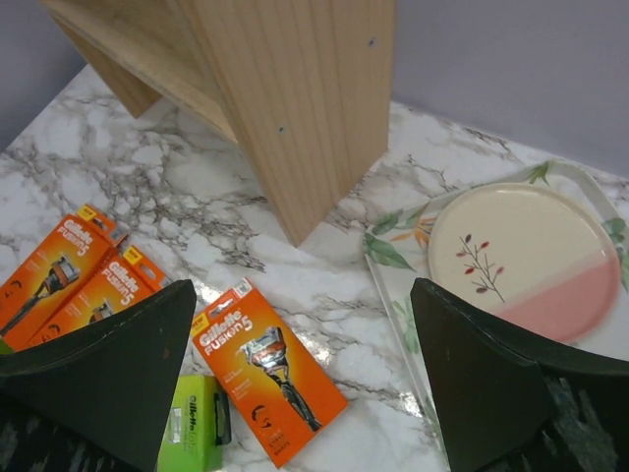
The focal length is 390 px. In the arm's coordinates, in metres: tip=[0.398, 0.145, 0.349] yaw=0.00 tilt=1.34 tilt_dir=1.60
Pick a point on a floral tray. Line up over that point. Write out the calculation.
Floral tray: pixel (398, 240)
Going straight down, the gripper lands at: (350, 382)
Error right in the picture ≈ 0.072 m
Error up in the picture ≈ 0.170 m
Picture right, in the arm's axes = (cos(yaw), sin(yaw)) = (cos(0.00), sin(0.00)) = (1.000, 0.000)
Picture up, in the arm's axes = (-sin(yaw), cos(yaw)) = (0.000, 1.000)
Move = error right × picture right + error up × picture up = 0.072 × (1.000, 0.000) + 0.170 × (0.000, 1.000) = (0.072, 0.170) m
Goal = tip + move = (0.398, 0.145) + (0.072, 0.170) = (0.470, 0.315) m
Length of the move = √(0.072² + 0.170²) = 0.185 m
Lined up to begin with (within 0.02 m)? 0.185 ≥ 0.02, so no
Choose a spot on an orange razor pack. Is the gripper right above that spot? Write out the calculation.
Orange razor pack: pixel (130, 277)
Going straight down, the gripper lands at: (350, 382)
Error right in the picture ≈ -0.284 m
Error up in the picture ≈ 0.135 m
Picture right, in the arm's axes = (cos(yaw), sin(yaw)) = (cos(0.00), sin(0.00)) = (1.000, 0.000)
Picture up, in the arm's axes = (-sin(yaw), cos(yaw)) = (0.000, 1.000)
Move = error right × picture right + error up × picture up = -0.284 × (1.000, 0.000) + 0.135 × (0.000, 1.000) = (-0.284, 0.135) m
Goal = tip + move = (0.398, 0.145) + (-0.284, 0.135) = (0.114, 0.280) m
Length of the move = √((-0.284)² + 0.135²) = 0.314 m
Lined up (within 0.02 m)? 0.314 ≥ 0.02, so no
